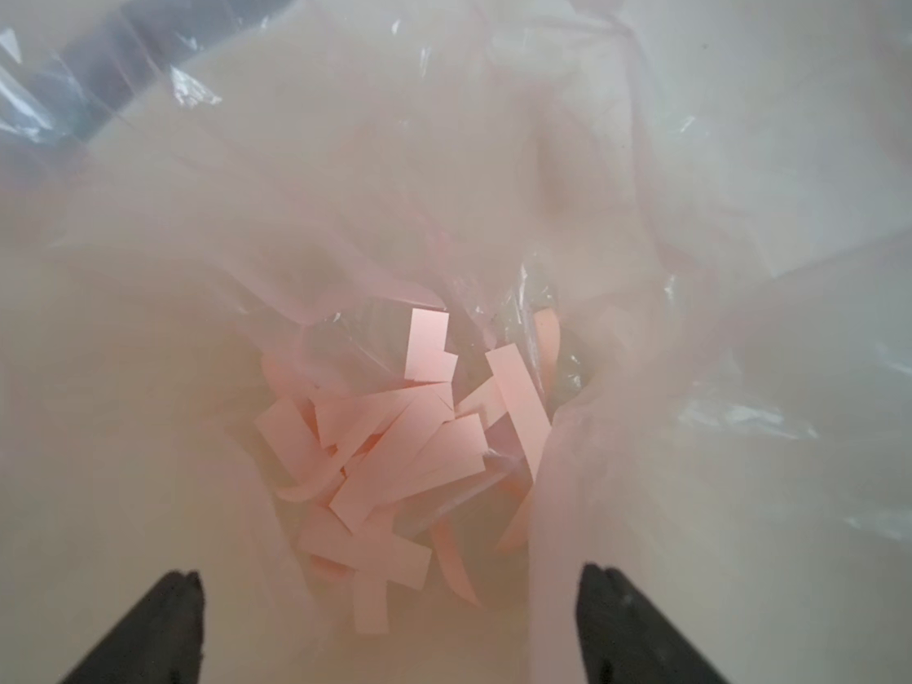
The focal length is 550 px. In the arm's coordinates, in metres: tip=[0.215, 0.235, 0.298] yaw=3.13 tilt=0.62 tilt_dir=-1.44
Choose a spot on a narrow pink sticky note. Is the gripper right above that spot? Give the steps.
Narrow pink sticky note: pixel (528, 416)
Spot straight below the gripper: (435, 448)
Gap right in the picture ≈ 0.050 m
Gap up in the picture ≈ 0.016 m
Picture right, in the arm's axes = (cos(yaw), sin(yaw)) = (cos(3.13), sin(3.13)) = (-1.000, 0.012)
Picture up, in the arm's axes = (-sin(yaw), cos(yaw)) = (-0.012, -1.000)
Move = gap right × picture right + gap up × picture up = 0.050 × (-1.000, 0.012) + 0.016 × (-0.012, -1.000) = (-0.050, -0.015) m
Target = tip + move = (0.215, 0.235) + (-0.050, -0.015) = (0.165, 0.220) m
Length of the move = √((-0.050)² + (-0.015)²) = 0.052 m
Lined up (within 0.02 m)? 0.052 ≥ 0.02, so no
